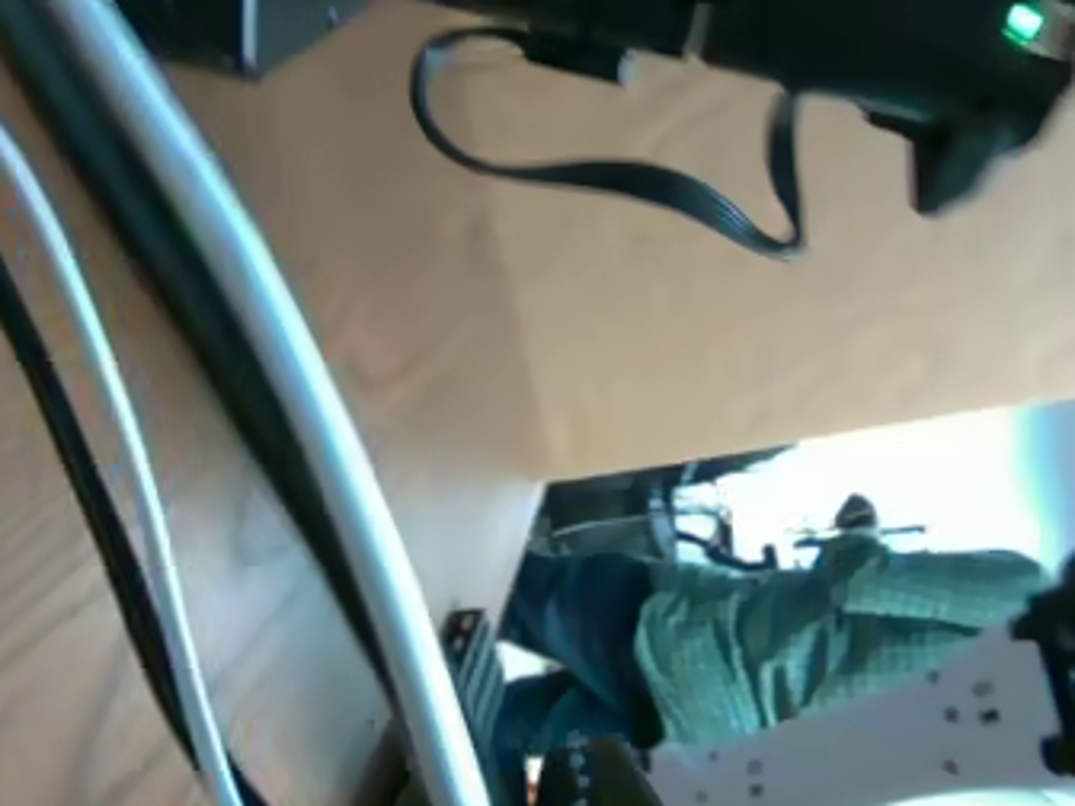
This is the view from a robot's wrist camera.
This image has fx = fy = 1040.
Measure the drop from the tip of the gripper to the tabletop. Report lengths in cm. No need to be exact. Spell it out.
twenty-one centimetres

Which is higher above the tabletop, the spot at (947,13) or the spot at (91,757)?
the spot at (947,13)

